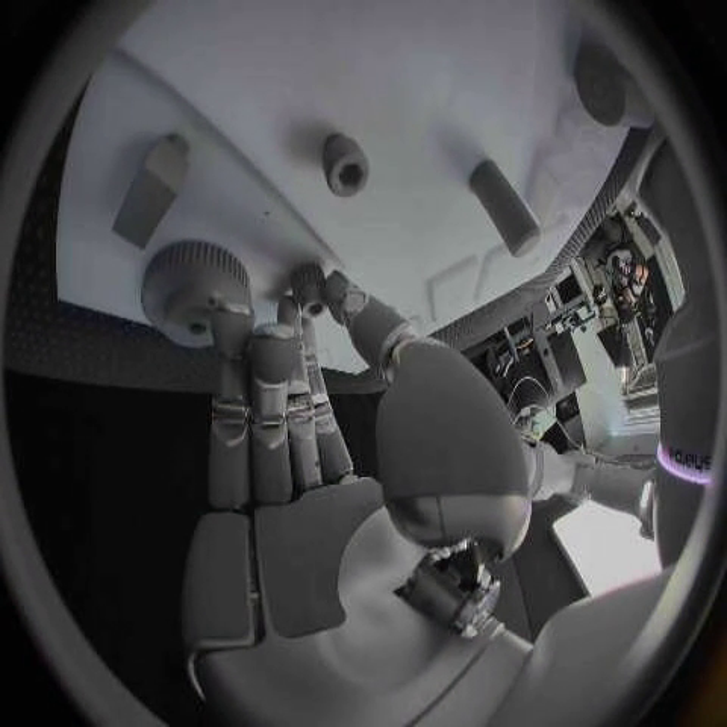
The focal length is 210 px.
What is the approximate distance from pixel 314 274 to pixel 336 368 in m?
0.211

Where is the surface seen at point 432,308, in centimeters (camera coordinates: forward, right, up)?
(22.8, 8.8, 5.2)

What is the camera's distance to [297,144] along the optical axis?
4.8 cm

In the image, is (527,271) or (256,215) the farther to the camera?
(527,271)

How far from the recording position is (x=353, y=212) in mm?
82

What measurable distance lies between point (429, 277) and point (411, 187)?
0.328ft

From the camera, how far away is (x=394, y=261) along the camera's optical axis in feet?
0.429

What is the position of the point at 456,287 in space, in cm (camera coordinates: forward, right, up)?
(19.2, 10.3, 6.3)

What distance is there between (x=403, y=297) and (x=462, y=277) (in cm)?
6.2

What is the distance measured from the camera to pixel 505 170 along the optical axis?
7.6 centimetres

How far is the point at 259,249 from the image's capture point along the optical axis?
0.299 ft

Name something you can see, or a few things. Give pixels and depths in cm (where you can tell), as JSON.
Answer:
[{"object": "small round peg", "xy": [311, 279], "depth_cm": 11.1}, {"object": "board", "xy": [424, 91]}]

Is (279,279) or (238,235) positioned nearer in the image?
(238,235)

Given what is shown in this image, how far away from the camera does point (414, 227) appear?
105 millimetres

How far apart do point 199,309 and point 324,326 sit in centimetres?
11.9

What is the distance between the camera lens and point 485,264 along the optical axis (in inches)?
6.80

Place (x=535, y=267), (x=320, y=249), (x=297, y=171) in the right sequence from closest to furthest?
(x=297, y=171) < (x=320, y=249) < (x=535, y=267)

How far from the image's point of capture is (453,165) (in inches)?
2.79
